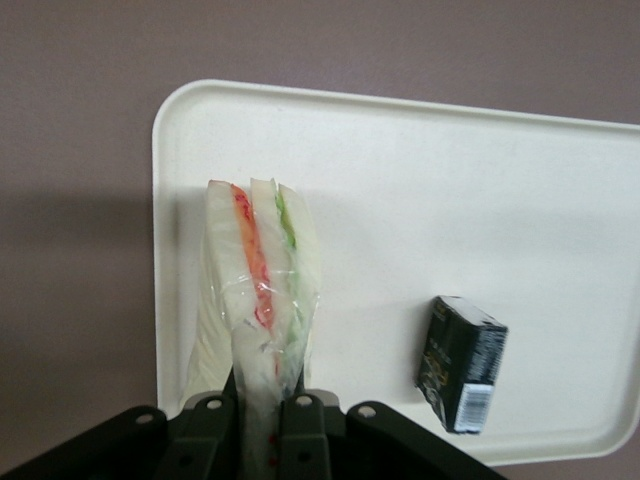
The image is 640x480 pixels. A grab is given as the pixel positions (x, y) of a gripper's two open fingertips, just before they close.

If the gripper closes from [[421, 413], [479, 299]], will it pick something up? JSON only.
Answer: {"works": true}

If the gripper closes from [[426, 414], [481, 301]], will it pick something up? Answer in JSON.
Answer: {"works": true}

